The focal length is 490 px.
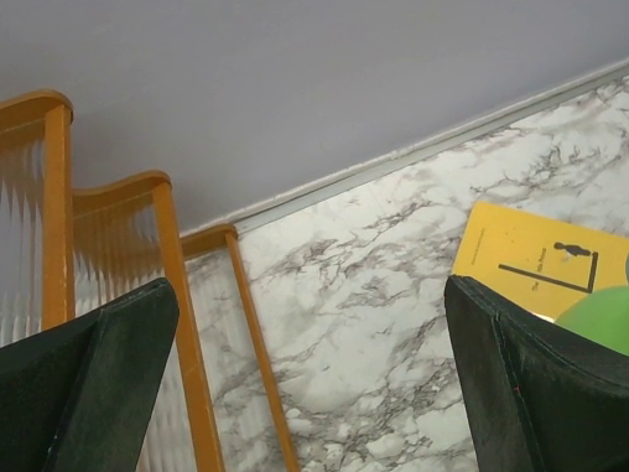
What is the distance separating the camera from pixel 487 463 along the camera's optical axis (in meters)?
0.113

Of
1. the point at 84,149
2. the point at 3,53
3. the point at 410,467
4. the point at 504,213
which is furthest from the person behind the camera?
the point at 504,213

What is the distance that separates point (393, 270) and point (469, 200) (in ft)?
0.505

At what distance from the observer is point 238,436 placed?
549mm

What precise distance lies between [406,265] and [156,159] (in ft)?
1.122

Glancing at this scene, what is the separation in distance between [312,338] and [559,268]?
0.312 metres

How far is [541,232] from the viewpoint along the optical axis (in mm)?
608

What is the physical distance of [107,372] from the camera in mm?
105

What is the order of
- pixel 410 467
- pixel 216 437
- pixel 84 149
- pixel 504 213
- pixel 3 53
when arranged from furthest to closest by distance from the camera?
pixel 504 213, pixel 84 149, pixel 410 467, pixel 3 53, pixel 216 437

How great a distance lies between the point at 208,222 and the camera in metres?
0.714

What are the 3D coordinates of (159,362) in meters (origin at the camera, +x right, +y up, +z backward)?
(-0.043, -0.035, -0.135)

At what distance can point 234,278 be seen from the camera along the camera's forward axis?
660 millimetres

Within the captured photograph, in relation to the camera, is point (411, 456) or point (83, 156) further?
point (83, 156)

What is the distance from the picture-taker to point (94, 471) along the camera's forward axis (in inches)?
3.92

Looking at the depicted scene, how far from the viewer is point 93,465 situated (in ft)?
0.327

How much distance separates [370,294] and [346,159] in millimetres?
218

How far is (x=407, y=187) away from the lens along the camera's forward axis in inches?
27.47

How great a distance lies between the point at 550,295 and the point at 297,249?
1.065 feet

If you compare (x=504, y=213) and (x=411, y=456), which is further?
(x=504, y=213)

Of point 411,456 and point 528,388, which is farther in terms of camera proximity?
point 411,456

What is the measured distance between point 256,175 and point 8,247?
32.5 cm

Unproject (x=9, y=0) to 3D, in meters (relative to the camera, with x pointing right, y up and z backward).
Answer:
(-0.258, 0.199, -0.414)

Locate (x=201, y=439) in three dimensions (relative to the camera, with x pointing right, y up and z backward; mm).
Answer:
(-92, -165, -399)
